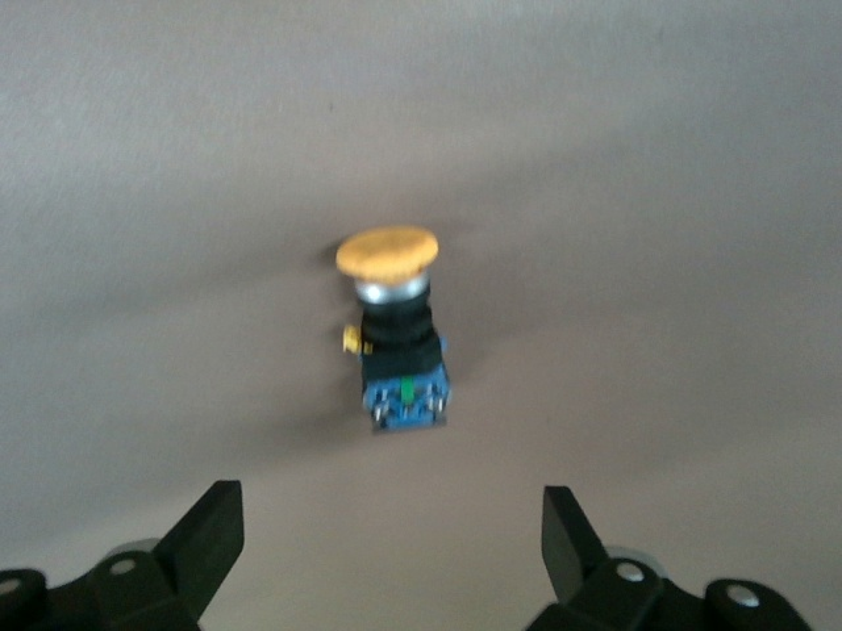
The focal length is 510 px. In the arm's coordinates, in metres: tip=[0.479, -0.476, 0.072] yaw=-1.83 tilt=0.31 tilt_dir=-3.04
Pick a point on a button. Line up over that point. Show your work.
Button: pixel (392, 329)
Going straight down, the gripper lands at: (385, 425)
Error right in the image ≈ 0.005 m
Error up in the image ≈ 0.043 m
Image right, in the arm's axes = (cos(yaw), sin(yaw)) = (cos(-1.83), sin(-1.83)) = (-0.256, -0.967)
Image up, in the arm's axes = (-sin(yaw), cos(yaw)) = (0.967, -0.256)
Move = error right × image right + error up × image up = 0.005 × (-0.256, -0.967) + 0.043 × (0.967, -0.256) = (0.040, -0.016) m
New position = tip + move = (0.479, -0.476) + (0.040, -0.016) = (0.519, -0.492) m
Distance to move = √(0.040² + (-0.016)²) = 0.043 m
Already lined up (within 0.02 m)? 0.043 ≥ 0.02, so no
